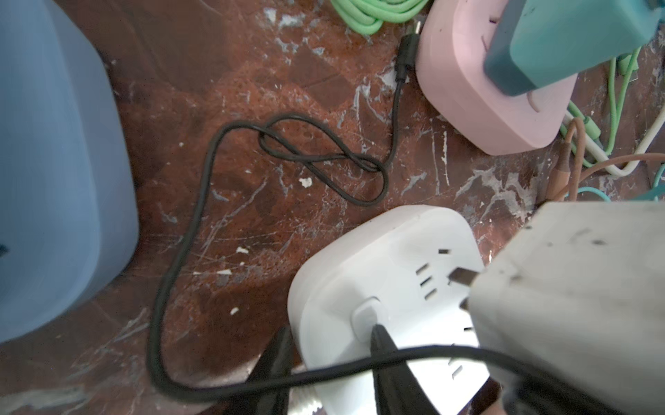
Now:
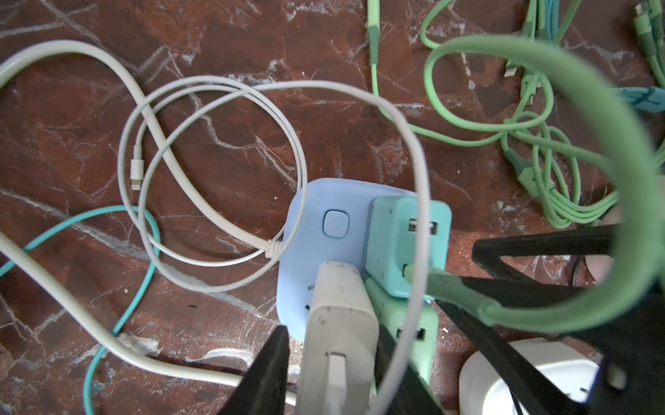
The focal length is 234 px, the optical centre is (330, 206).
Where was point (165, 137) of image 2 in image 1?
out of view
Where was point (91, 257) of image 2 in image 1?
out of view
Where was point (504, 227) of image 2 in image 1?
[290, 54]
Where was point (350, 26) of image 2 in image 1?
out of view
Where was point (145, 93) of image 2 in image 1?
out of view
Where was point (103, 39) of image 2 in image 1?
out of view
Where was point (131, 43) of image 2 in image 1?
out of view
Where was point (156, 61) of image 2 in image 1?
out of view
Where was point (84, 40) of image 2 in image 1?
out of view
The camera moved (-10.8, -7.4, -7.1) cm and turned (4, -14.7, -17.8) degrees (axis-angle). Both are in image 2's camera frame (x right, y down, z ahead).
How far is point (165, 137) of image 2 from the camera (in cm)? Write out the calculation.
Same point in image 1: out of view, so can't triangulate
Depth ≈ 15.6 cm
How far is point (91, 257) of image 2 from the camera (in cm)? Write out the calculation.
Same point in image 1: out of view, so can't triangulate
Depth ≈ 15.7 cm
